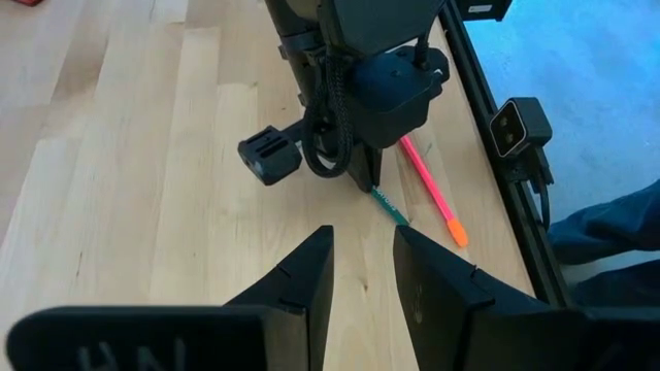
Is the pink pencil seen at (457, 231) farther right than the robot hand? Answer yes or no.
yes

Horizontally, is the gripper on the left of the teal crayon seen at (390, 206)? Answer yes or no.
yes

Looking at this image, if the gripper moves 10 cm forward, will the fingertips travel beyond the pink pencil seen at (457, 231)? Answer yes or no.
no

